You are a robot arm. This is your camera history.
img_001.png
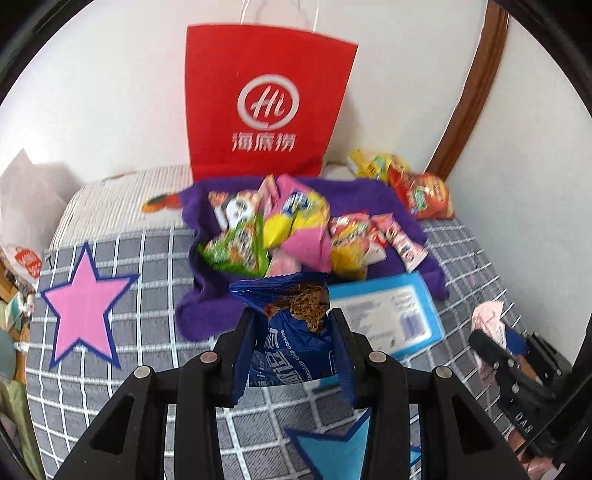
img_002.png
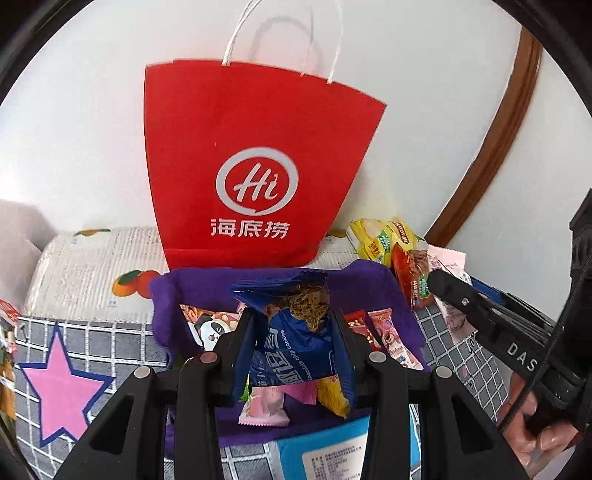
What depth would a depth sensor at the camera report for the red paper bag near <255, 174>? 21.2 centimetres.
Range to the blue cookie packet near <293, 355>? 10.5 centimetres.
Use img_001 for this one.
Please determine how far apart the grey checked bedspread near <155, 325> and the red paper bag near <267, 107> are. 30.7 centimetres.
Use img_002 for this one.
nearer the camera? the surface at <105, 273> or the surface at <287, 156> The surface at <287, 156>.
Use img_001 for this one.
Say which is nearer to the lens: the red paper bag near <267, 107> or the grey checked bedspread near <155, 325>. The grey checked bedspread.
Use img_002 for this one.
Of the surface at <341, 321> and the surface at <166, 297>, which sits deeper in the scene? The surface at <166, 297>.
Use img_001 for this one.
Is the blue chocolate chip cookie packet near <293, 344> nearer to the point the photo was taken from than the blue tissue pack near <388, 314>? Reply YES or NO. YES.
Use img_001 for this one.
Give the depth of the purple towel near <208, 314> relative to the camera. 20.4 centimetres.
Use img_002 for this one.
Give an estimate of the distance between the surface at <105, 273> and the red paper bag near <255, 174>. 27.4 centimetres.
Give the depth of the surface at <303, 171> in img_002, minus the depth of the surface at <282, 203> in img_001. -3.9 centimetres.
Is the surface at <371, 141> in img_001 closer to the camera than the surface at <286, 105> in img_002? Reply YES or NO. NO.
